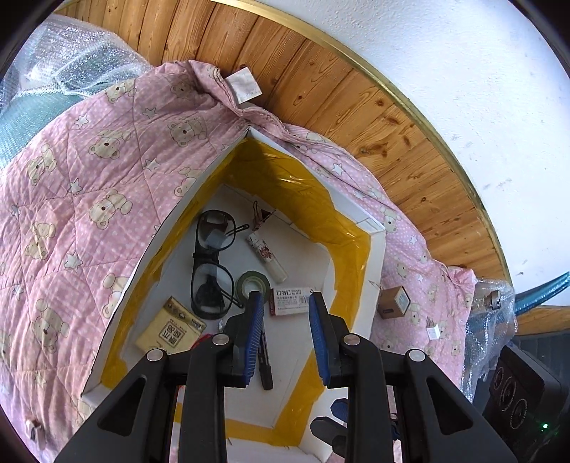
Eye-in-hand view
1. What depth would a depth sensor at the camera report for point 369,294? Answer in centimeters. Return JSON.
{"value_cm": 23.5}
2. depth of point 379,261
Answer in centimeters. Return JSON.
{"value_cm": 25.3}
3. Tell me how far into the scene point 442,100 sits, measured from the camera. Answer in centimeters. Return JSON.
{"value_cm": 23.9}
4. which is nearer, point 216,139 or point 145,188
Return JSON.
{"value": "point 145,188"}
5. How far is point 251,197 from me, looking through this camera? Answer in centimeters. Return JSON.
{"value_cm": 31.8}
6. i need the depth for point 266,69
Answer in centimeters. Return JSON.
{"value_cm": 29.9}
